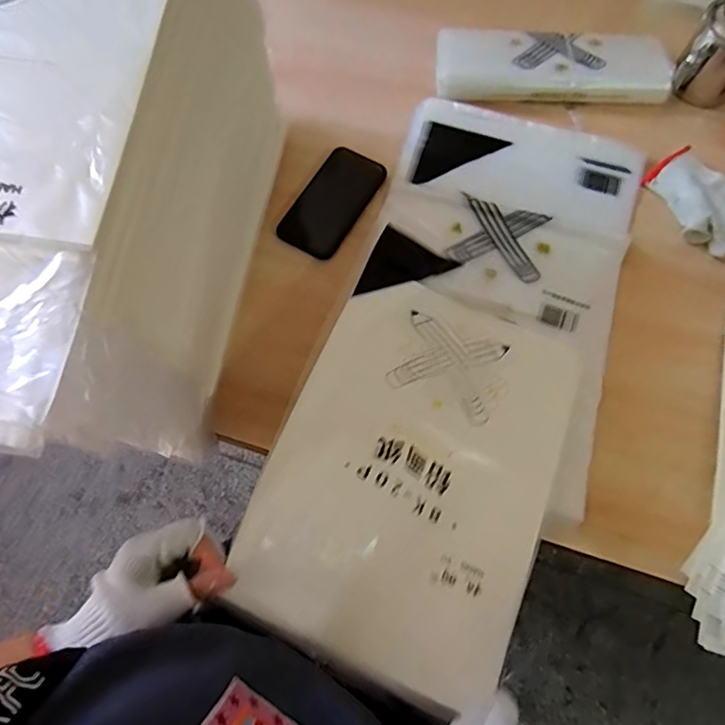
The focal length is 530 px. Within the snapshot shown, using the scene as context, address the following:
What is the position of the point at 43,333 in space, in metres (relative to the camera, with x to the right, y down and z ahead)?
(-0.154, -0.014, 0.257)

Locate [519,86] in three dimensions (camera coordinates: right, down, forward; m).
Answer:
(0.199, -0.350, 0.671)

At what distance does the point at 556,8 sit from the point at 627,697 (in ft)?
4.484

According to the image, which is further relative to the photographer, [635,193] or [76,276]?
[635,193]

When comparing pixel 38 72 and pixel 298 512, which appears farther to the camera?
pixel 298 512

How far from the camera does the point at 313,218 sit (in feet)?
2.088

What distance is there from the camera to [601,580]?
48.99 inches

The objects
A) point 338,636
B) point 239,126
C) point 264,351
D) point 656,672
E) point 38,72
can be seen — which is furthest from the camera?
point 656,672

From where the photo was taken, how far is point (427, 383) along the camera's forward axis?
0.510 metres

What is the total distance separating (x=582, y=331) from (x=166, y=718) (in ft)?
1.699

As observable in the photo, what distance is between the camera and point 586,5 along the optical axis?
781 mm

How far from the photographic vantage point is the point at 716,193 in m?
0.635

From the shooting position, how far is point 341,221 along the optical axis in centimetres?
64.2

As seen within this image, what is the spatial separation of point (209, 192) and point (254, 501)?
10.62 inches

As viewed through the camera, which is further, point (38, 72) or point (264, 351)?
point (264, 351)

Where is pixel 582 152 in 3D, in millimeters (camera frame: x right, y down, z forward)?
(273, -261, 658)

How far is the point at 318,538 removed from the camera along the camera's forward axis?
0.425 meters

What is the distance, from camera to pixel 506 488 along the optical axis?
49.2cm

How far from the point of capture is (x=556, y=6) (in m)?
0.791

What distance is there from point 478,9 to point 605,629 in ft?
4.198

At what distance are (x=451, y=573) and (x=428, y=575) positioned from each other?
0.79 inches

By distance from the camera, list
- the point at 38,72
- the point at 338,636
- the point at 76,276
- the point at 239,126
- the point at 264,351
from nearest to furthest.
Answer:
the point at 76,276 < the point at 38,72 < the point at 338,636 < the point at 239,126 < the point at 264,351

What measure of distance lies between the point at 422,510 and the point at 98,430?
0.269m
